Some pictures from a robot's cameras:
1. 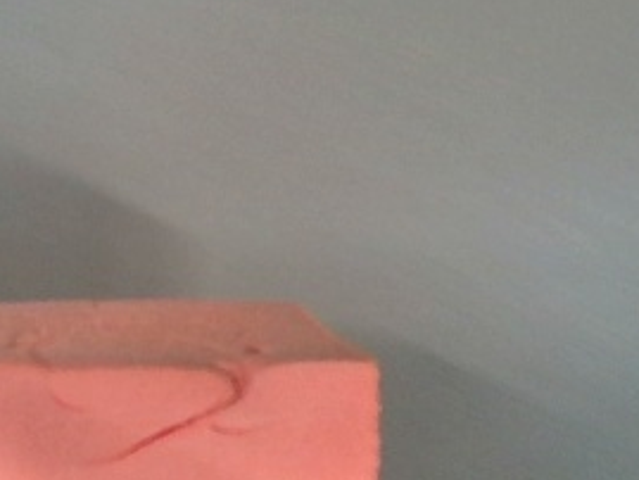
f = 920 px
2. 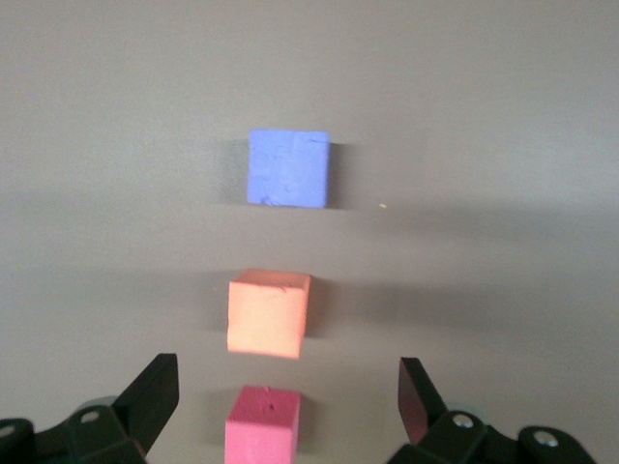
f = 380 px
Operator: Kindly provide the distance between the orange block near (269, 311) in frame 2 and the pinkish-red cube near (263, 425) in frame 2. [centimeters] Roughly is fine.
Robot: 11 cm
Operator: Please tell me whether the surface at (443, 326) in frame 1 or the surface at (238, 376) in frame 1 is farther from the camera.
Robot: the surface at (443, 326) in frame 1
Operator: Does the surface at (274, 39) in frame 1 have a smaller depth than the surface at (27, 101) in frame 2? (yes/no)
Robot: yes
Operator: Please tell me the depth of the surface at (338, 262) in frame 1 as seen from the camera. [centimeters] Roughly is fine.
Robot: 21 cm
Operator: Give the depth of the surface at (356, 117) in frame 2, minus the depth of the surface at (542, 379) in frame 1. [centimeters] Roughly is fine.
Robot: 13 cm
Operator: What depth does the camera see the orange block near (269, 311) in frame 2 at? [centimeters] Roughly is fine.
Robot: 31 cm
